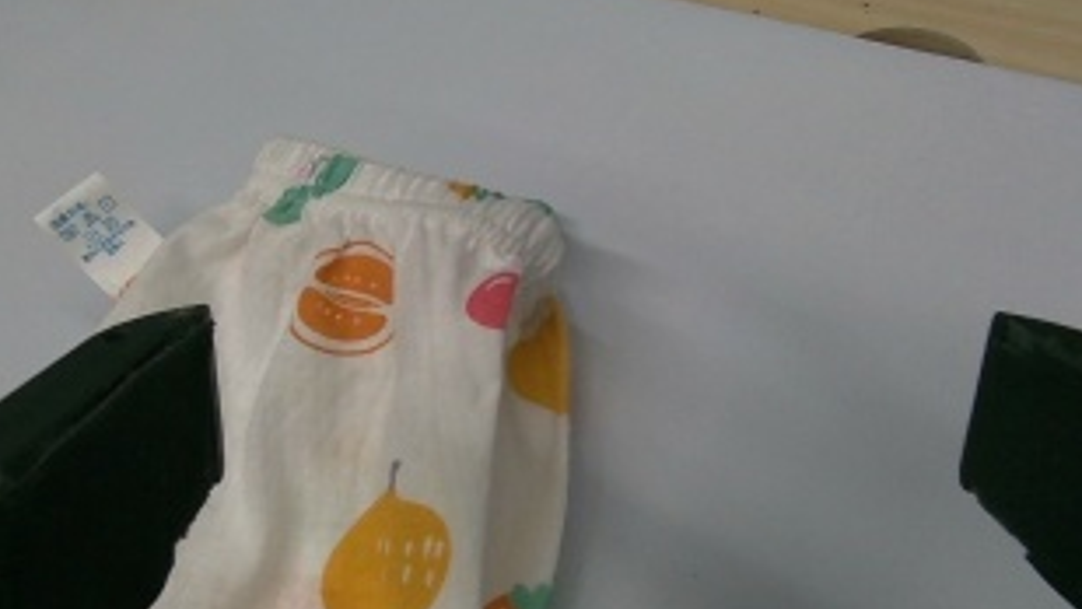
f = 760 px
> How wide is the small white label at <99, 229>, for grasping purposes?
0.7 in
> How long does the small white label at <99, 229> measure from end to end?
1.2 in
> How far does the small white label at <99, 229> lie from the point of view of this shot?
8.4 in
